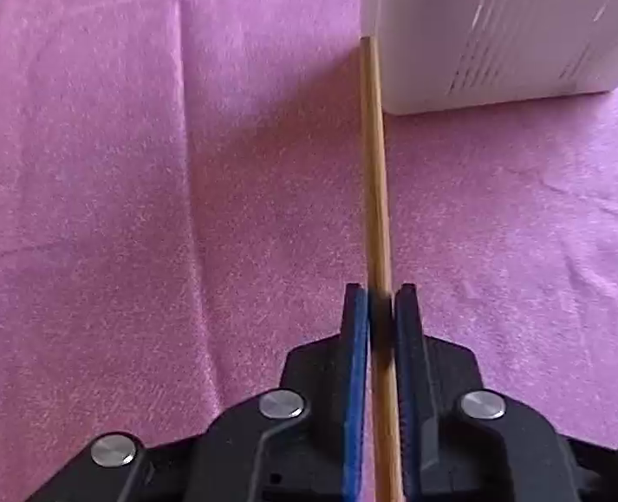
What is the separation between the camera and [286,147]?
0.235 meters

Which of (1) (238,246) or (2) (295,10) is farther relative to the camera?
(2) (295,10)

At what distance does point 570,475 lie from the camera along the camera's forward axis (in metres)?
0.064

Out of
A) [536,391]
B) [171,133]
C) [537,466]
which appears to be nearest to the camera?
[537,466]

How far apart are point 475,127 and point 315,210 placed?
84 millimetres

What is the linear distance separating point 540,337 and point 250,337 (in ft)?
0.387

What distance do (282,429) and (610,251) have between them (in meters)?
0.192

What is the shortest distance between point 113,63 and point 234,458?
0.238 m

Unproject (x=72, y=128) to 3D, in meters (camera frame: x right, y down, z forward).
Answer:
(-0.120, -0.057, 0.245)

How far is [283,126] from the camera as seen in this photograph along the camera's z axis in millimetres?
238

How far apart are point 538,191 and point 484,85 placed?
0.177 feet

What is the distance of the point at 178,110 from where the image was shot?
0.244 meters

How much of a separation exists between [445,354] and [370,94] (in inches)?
2.93

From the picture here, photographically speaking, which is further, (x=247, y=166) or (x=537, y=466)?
(x=247, y=166)

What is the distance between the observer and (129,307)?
21.8 cm

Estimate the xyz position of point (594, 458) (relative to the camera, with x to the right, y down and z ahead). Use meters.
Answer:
(0.043, 0.035, 0.072)

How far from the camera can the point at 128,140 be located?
0.790 ft

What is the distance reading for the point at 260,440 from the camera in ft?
0.256

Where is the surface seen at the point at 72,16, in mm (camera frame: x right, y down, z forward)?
(-142, -129, 267)

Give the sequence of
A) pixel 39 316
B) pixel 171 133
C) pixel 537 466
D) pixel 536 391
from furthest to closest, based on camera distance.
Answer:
pixel 171 133
pixel 39 316
pixel 536 391
pixel 537 466

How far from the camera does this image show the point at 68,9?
269 millimetres

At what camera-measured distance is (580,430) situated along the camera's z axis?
0.192 metres

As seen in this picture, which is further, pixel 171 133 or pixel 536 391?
pixel 171 133
